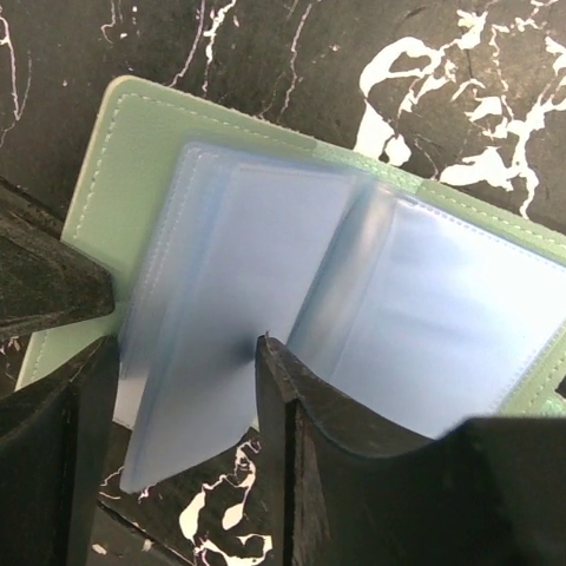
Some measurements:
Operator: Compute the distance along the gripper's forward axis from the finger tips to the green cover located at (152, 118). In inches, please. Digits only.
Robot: 0.8
